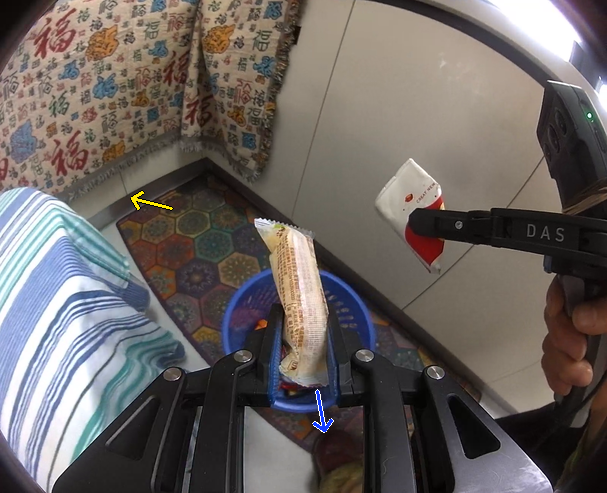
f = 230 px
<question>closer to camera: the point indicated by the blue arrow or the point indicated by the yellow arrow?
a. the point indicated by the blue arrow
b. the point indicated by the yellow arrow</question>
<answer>a. the point indicated by the blue arrow</answer>
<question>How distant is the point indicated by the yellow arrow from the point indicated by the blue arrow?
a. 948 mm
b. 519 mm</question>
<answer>a. 948 mm</answer>
